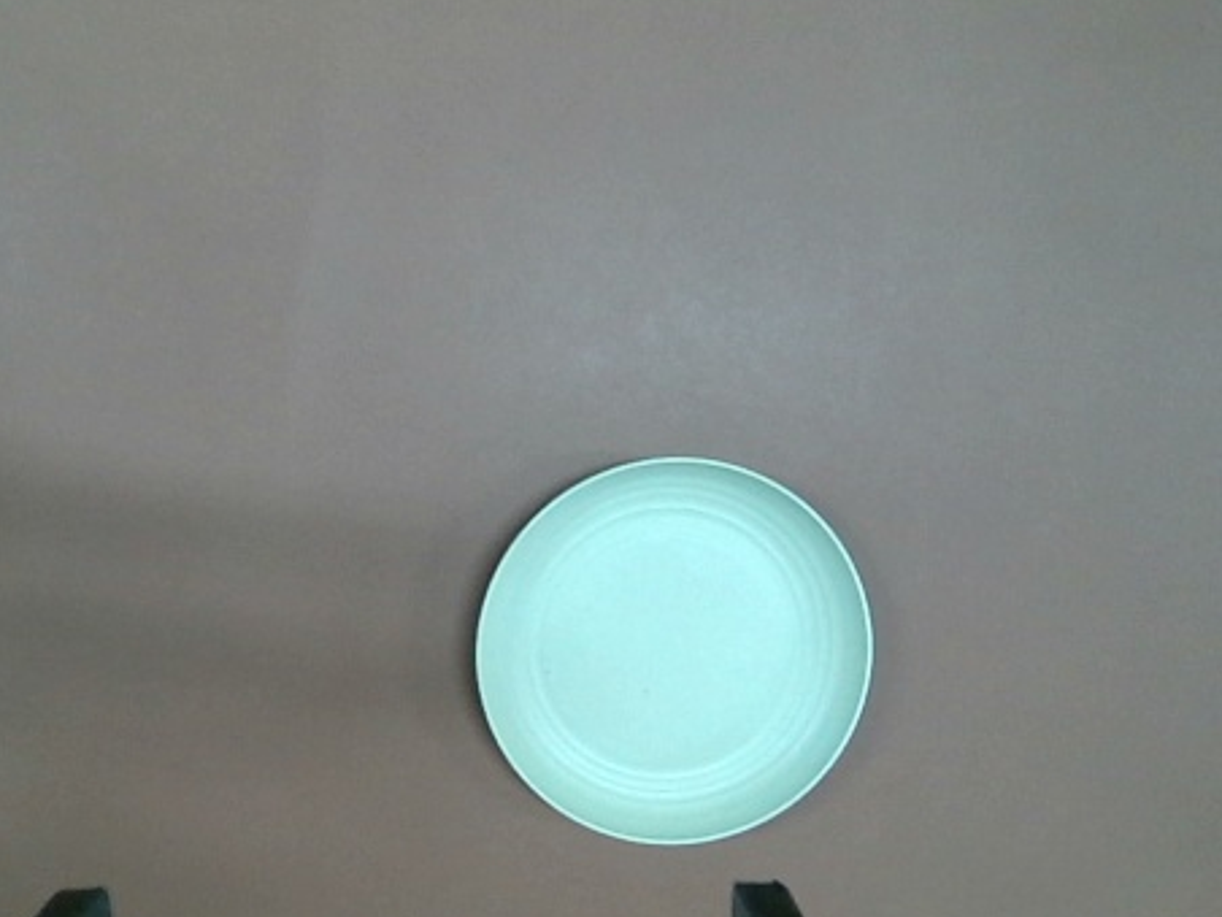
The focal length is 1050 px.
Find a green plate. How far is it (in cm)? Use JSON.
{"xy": [677, 620], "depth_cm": 60.8}
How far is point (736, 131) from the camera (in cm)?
58.2
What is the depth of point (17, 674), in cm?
62.4
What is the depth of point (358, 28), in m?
0.58
